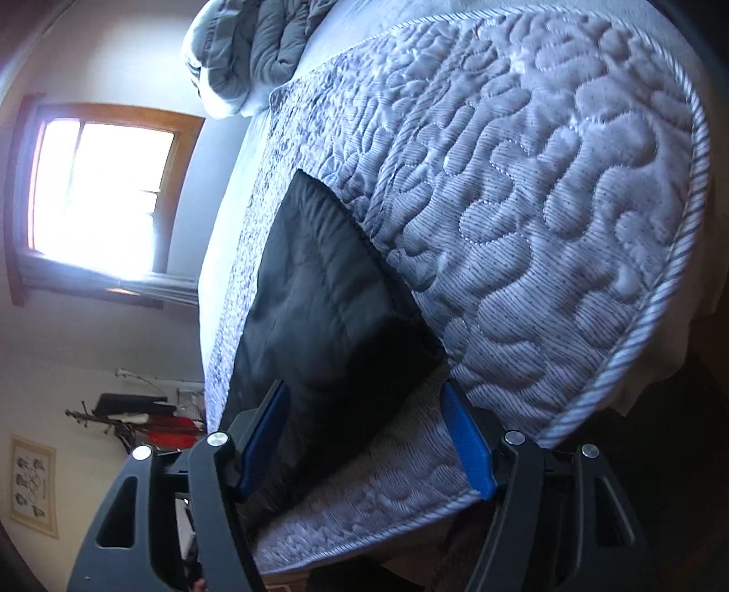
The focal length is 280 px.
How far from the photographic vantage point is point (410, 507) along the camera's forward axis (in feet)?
0.41

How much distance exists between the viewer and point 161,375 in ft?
7.76

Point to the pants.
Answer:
(319, 301)

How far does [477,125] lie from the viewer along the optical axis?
0.11m

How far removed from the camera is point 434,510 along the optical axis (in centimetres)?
11.5

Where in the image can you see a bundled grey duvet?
[255, 50]

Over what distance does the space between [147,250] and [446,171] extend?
2.54m

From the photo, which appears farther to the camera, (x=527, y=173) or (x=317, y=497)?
(x=317, y=497)

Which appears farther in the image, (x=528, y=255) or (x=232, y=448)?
(x=528, y=255)

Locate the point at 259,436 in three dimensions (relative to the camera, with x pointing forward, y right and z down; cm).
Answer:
(8.0, -3.4, 4.1)

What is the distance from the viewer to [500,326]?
9.9 centimetres

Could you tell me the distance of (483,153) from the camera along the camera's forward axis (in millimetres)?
105

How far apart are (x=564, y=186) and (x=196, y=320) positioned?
2.73m

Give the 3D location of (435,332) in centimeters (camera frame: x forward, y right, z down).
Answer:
(12.3, 3.2, 1.0)

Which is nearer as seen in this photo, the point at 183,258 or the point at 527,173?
the point at 527,173

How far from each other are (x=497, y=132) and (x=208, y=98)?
1188 mm

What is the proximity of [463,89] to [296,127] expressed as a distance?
0.35 metres

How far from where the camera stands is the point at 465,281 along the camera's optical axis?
11.2 cm

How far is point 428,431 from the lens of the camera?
124 millimetres
